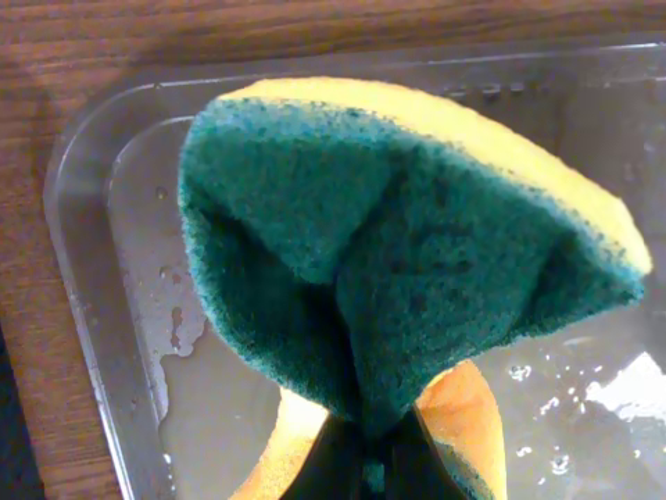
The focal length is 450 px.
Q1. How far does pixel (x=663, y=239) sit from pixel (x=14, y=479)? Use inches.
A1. 11.3 inches

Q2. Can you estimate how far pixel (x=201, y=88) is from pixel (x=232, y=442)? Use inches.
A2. 5.9 inches

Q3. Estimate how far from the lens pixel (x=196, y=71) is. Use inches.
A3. 6.6 inches

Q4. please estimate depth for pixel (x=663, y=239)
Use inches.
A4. 7.1 inches

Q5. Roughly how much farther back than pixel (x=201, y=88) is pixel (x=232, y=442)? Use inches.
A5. 1.5 inches

